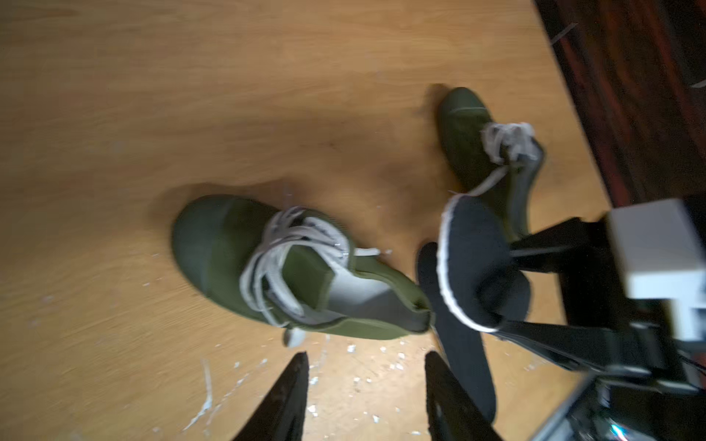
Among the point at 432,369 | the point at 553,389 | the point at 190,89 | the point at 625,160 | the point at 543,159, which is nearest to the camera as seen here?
the point at 432,369

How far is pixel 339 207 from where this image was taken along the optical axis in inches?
12.21

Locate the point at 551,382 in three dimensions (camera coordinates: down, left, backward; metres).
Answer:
(0.242, -0.310, -0.397)

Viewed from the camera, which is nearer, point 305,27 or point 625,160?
point 305,27

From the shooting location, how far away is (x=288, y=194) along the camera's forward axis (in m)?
0.288

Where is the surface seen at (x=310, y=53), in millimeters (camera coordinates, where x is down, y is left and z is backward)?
(-211, 65, -329)

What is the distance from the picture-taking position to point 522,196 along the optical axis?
1.132ft

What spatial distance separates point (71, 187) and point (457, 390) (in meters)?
0.327

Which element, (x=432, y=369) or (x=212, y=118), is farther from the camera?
(x=212, y=118)

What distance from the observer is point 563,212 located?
19.10 inches

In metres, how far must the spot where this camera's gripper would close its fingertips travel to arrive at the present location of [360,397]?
0.232

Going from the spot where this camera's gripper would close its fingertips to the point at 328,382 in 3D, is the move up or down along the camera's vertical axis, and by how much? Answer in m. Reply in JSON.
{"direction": "down", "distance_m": 0.115}

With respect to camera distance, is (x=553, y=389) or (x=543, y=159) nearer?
(x=543, y=159)

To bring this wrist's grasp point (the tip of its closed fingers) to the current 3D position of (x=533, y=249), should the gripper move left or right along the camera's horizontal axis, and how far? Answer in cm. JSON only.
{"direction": "right", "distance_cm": 13.2}

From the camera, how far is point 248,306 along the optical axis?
0.207 m

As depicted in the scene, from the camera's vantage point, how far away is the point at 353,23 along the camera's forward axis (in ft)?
1.195

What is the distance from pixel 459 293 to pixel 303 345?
0.605 feet

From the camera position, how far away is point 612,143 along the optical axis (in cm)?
55.3

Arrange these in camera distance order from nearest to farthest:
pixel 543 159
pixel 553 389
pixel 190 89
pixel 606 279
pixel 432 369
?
pixel 432 369, pixel 606 279, pixel 190 89, pixel 543 159, pixel 553 389

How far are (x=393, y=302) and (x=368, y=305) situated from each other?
0.027 meters

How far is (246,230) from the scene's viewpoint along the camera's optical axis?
0.716 ft

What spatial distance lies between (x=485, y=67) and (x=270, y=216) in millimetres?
481

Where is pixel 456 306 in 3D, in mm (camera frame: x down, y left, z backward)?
(50, -61, -156)

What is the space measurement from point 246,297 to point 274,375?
0.345ft

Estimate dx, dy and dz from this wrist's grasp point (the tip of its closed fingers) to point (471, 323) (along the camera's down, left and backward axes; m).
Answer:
(0.011, -0.073, -0.064)

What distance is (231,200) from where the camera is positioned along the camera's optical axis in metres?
0.232

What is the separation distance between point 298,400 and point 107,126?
0.302 m
